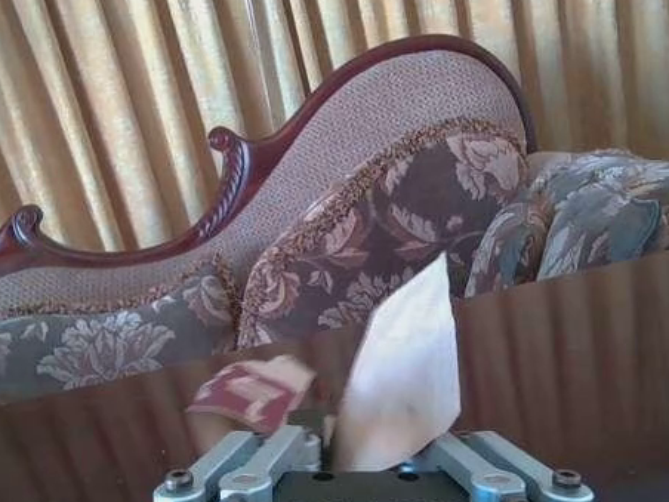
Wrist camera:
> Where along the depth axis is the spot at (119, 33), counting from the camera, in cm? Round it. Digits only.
195
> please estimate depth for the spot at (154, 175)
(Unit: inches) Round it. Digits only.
81
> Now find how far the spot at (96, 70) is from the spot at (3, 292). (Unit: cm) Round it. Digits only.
86
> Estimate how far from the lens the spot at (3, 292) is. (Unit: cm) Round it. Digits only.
149
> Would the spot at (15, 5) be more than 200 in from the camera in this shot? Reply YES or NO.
NO.
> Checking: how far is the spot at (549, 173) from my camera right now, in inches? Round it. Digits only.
51
